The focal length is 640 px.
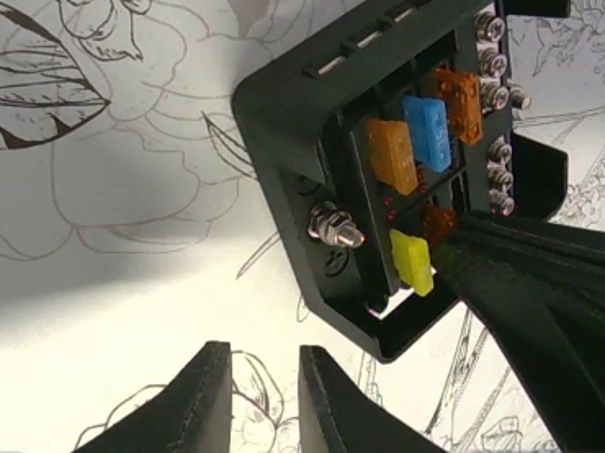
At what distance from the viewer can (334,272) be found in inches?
7.23

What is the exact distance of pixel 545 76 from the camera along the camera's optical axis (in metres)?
0.241

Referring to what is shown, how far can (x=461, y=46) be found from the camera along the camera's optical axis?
0.164 metres

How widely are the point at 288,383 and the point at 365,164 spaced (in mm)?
89

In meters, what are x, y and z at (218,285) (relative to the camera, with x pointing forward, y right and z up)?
(0.177, -0.024, -0.017)

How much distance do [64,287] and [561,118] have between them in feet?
0.661

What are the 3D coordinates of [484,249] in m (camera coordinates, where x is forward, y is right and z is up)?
(0.167, 0.047, -0.006)

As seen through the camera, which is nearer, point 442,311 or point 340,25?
point 340,25

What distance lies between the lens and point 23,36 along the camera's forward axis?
0.402 ft

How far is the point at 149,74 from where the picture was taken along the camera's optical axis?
142 mm

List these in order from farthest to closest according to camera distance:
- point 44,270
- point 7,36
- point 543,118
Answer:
1. point 543,118
2. point 44,270
3. point 7,36

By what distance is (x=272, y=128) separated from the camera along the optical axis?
0.480 ft

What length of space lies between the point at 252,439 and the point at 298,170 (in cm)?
10.8

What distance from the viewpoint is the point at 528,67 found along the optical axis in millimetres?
233

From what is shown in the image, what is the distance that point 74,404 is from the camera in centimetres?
16.0

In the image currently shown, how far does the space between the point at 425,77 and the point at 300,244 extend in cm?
5.3

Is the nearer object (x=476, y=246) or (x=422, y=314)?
(x=476, y=246)

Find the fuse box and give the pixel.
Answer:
[401, 146]
